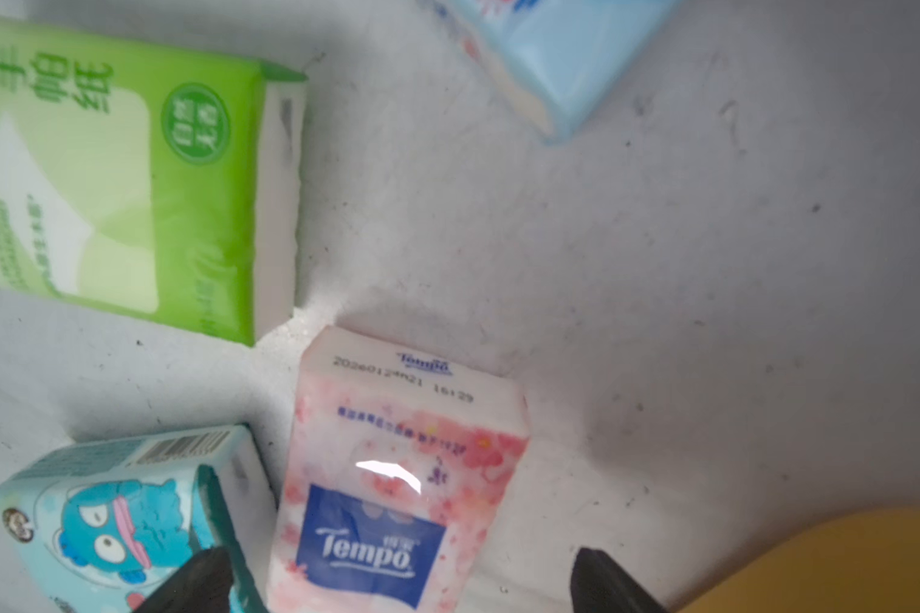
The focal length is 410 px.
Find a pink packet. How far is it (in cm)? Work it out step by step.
Pixel: (411, 434)
Edge pixels: (288, 465), (488, 528)
Span in pixels = sqrt((488 - 288)**2 + (528 - 465)**2) = 210 px
Actual span ~ 4.8 cm
Depth = focal length * actual span / span in pixels = 410 * 4.8 / 210 = 9.4 cm
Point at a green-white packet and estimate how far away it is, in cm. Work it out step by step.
Pixel: (107, 158)
Edge pixels: (66, 301), (109, 37)
Span in pixels = sqrt((109 - 66)**2 + (301 - 37)**2) = 267 px
Actual span ~ 5.0 cm
Depth = focal length * actual span / span in pixels = 410 * 5.0 / 267 = 7.7 cm
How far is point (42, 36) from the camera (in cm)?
7.3
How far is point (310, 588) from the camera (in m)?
0.105
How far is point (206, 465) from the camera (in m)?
0.108
